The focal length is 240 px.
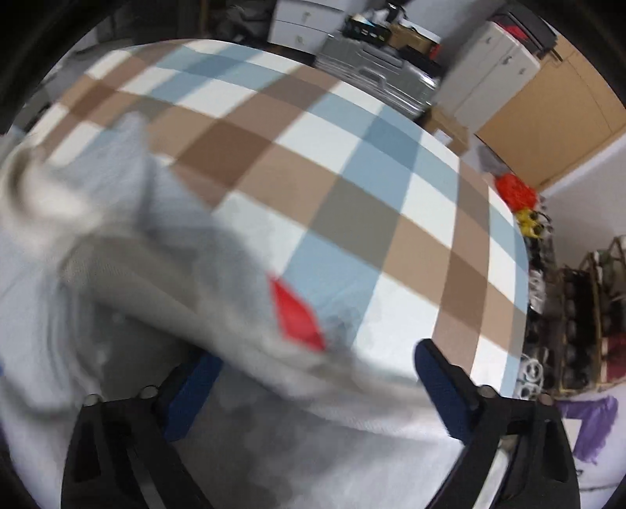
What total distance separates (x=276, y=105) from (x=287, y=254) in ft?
0.558

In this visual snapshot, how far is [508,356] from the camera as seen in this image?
0.193 m

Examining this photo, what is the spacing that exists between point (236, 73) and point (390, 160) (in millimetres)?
220

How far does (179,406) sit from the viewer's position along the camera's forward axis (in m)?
0.064

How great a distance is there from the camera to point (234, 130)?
0.595 ft

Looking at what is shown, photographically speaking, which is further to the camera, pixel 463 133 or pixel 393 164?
pixel 463 133

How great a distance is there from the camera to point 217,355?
0.106 meters

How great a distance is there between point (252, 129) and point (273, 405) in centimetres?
21.8

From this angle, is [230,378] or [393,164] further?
[393,164]

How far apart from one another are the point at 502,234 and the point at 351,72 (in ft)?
2.748

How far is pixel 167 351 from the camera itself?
106mm

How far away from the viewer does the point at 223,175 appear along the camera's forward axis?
164mm

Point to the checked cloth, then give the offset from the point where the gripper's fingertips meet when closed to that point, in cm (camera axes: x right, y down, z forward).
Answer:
(352, 176), offset (2.8, -12.0, 7.2)

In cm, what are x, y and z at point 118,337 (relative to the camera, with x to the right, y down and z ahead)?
(-11.1, 3.7, 9.4)

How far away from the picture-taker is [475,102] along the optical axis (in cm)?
69.9

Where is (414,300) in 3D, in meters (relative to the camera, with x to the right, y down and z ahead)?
(0.075, 0.024, 0.180)

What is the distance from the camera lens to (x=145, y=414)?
0.160 feet

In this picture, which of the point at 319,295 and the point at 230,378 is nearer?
the point at 230,378
